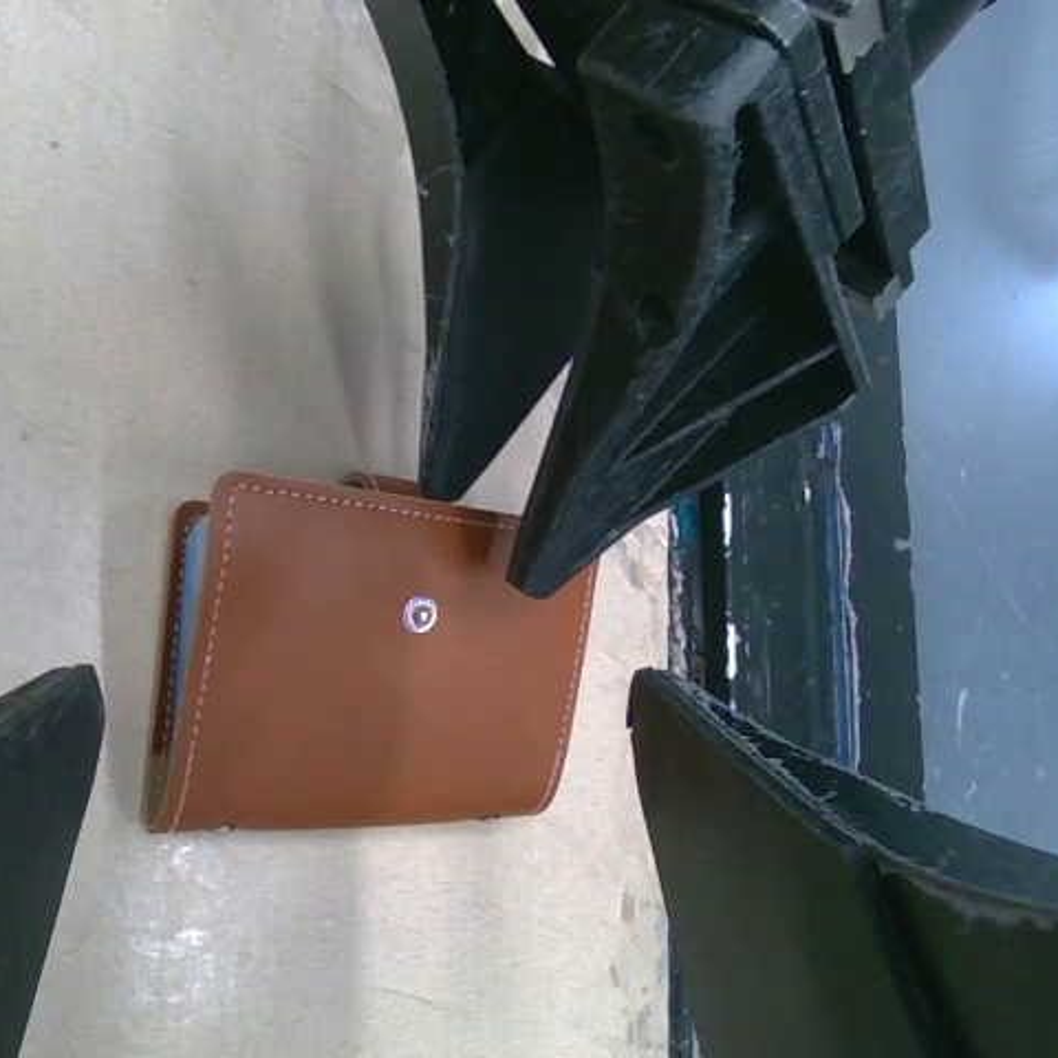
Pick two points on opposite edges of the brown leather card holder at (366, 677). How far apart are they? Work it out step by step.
Actual span ≈ 8.0 cm
Opposite edges: (365, 825), (376, 479)
Span in pixels = √((376 - 365)² + (825 - 479)²) = 346 px
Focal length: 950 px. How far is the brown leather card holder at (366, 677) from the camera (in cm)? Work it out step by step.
Depth = focal length × actual span / span in pixels = 950 × 8.0 / 346 = 22.0 cm
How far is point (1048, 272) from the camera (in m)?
0.497
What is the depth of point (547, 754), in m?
0.239
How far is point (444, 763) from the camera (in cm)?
22.6
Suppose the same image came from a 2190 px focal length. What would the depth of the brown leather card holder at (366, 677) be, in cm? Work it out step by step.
Depth = focal length × actual span / span in pixels = 2190 × 8.0 / 346 = 50.6 cm
